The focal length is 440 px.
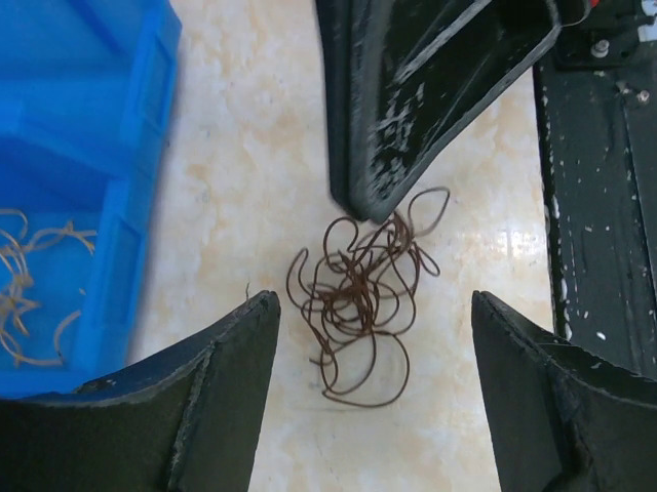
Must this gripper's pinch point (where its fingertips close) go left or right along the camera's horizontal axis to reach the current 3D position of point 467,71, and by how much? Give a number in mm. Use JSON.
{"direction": "right", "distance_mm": 25}

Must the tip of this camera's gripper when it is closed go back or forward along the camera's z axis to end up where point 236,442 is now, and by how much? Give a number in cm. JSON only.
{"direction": "back", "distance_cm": 4.0}

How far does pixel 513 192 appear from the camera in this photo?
0.33 metres

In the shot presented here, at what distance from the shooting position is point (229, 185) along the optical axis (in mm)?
367

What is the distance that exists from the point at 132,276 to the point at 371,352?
17.5cm

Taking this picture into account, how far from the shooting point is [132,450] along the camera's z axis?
65mm

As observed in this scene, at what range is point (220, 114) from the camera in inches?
15.35

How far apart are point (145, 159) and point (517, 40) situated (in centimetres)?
28.3

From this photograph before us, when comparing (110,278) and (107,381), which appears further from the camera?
(110,278)

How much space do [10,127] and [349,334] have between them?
0.24 meters

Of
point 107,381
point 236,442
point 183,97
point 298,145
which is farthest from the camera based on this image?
point 183,97

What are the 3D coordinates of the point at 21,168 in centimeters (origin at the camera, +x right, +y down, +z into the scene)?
(-20.0, -5.1, 30.9)

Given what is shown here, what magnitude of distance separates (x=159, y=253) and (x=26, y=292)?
0.10 metres

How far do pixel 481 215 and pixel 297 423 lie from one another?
20.0cm

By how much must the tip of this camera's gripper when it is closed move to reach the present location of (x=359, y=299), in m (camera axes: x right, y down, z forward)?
(0.008, 0.020, 0.172)

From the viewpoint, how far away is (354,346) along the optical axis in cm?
31.2

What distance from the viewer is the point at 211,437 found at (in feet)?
0.30

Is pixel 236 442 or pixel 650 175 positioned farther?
pixel 650 175

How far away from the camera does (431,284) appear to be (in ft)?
1.04

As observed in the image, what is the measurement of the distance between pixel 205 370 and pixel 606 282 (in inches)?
11.90

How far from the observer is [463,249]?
321 mm

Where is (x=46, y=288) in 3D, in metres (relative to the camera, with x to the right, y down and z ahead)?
(-0.213, 0.032, 0.358)

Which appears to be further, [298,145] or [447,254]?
[298,145]

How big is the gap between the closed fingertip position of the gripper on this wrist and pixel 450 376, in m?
0.18

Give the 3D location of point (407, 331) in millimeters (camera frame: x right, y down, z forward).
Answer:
(56, 60, 310)

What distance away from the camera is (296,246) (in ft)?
1.12

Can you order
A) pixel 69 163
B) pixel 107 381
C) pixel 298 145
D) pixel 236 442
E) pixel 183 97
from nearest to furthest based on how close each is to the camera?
pixel 107 381
pixel 236 442
pixel 69 163
pixel 298 145
pixel 183 97
